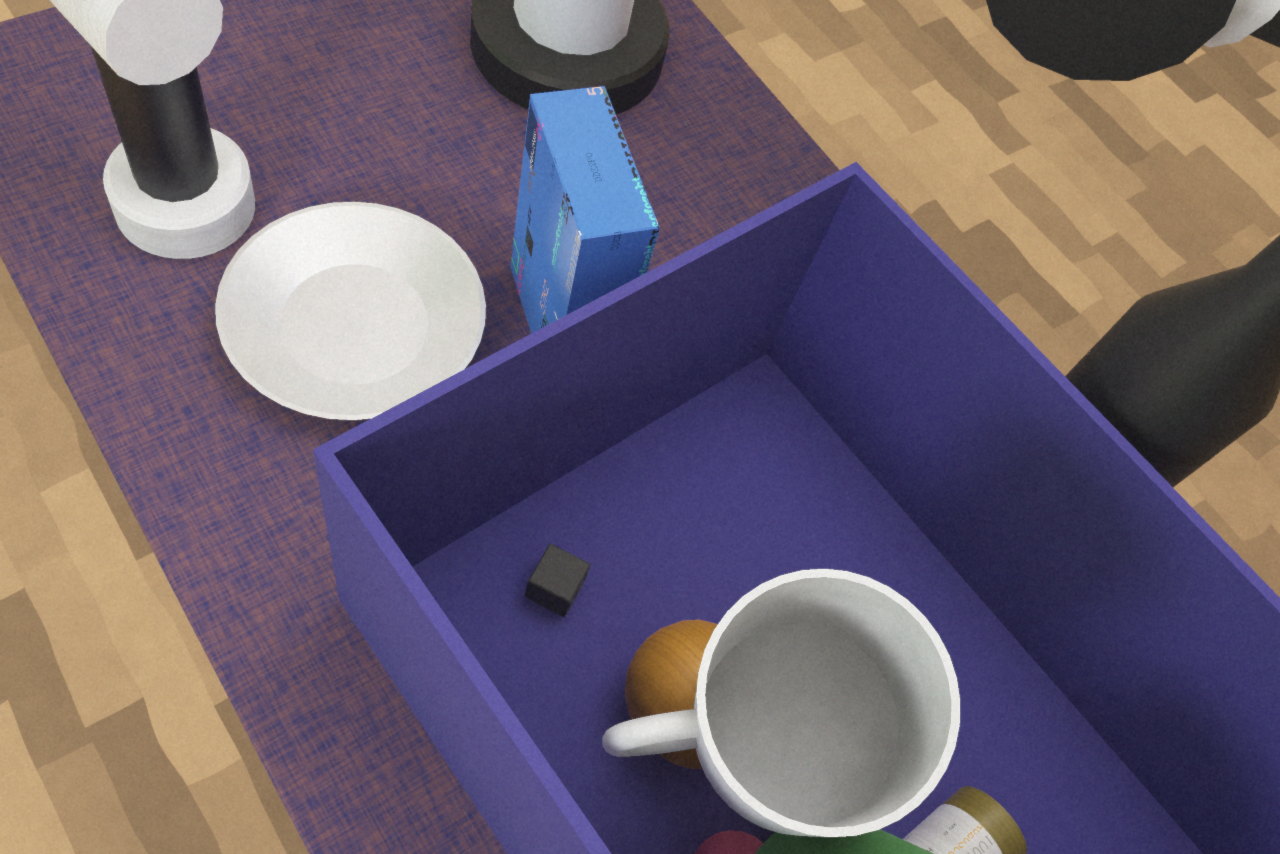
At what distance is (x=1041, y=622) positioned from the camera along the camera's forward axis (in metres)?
0.616

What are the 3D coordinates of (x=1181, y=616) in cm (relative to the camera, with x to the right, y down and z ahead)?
(25.1, 8.8, 53.0)

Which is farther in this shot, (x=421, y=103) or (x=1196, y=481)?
(x=1196, y=481)

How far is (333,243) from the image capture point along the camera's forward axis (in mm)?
683

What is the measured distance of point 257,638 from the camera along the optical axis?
1.883ft

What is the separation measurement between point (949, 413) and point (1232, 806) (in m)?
0.237

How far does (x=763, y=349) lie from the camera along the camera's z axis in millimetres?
696

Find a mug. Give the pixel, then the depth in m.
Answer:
(815, 707), 0.494 m

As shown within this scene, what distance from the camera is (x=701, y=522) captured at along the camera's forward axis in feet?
2.112

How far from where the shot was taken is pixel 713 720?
0.494m

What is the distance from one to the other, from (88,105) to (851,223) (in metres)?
0.482

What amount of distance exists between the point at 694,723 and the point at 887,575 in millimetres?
267

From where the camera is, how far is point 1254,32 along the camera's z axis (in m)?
0.532

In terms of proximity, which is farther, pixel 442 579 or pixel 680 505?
pixel 680 505

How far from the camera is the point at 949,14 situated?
2011 millimetres

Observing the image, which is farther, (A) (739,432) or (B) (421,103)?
(B) (421,103)

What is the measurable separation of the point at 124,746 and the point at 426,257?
31.63 inches

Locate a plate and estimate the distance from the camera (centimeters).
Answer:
[349, 309], 67.1 centimeters

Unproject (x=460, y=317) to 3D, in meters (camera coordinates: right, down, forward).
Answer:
(-0.105, -0.064, 0.668)
